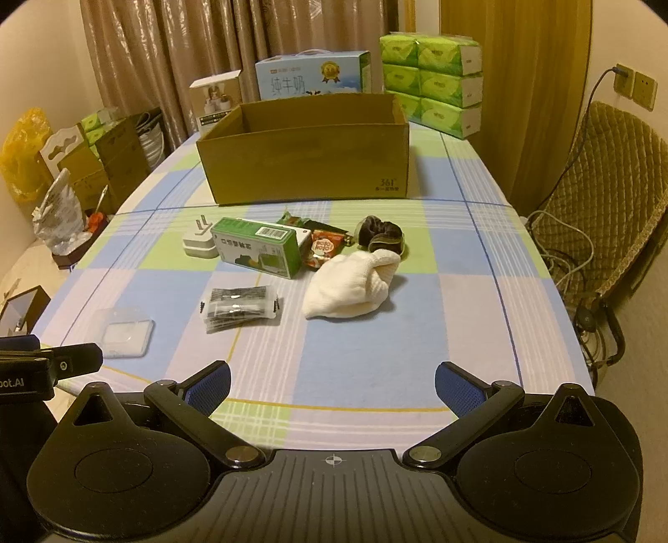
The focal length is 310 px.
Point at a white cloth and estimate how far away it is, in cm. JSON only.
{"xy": [351, 285], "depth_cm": 30.5}
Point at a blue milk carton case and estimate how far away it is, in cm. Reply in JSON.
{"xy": [316, 70], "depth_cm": 60.8}
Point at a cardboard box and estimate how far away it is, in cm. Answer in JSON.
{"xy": [332, 145], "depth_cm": 42.3}
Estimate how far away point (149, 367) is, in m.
0.30
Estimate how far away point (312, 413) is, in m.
0.26
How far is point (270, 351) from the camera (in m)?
0.31
